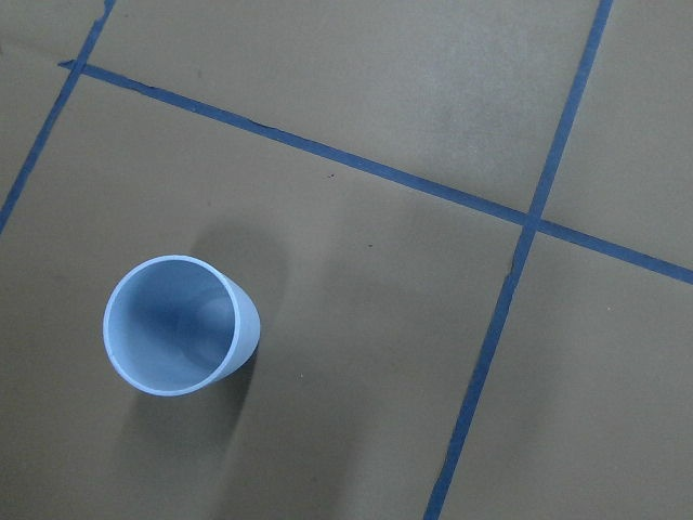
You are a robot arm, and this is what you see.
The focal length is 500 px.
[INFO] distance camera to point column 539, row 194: 38.4cm
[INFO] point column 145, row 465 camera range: 36.7cm
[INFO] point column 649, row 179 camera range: 38.1cm
